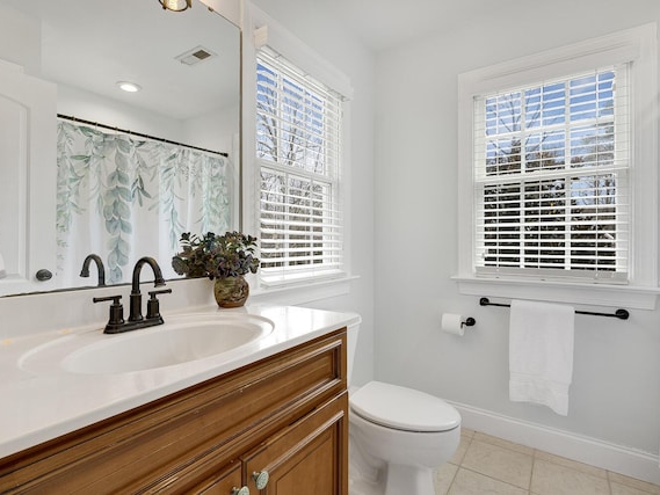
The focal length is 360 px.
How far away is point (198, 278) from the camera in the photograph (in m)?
1.39

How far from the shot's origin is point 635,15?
6.27 ft

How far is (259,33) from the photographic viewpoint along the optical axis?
1664mm

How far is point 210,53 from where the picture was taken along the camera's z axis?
148 centimetres

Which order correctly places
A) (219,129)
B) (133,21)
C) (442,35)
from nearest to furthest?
(133,21), (219,129), (442,35)

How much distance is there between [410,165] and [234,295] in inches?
66.0

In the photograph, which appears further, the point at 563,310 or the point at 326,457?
the point at 563,310

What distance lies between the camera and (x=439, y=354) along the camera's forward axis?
8.04 ft

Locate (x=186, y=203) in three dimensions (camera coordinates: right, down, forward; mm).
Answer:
(-566, -173, 1400)

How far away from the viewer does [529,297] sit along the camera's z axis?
7.08ft

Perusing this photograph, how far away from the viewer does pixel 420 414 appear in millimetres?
1517

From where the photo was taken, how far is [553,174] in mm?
2091

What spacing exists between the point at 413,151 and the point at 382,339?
4.44 feet

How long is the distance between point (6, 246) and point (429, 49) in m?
2.57

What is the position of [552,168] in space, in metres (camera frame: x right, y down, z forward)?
(1.26, -0.45, 2.11)

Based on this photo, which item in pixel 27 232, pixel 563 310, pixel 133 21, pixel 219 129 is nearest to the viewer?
pixel 27 232

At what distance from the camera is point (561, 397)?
1964 millimetres

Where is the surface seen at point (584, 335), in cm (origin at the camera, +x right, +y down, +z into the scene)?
(139, 48, 204)

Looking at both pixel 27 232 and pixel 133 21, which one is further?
pixel 133 21

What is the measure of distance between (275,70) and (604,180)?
72.2 inches

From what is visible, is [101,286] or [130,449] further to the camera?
[101,286]

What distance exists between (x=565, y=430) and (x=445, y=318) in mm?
854

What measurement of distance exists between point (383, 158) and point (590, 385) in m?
1.85
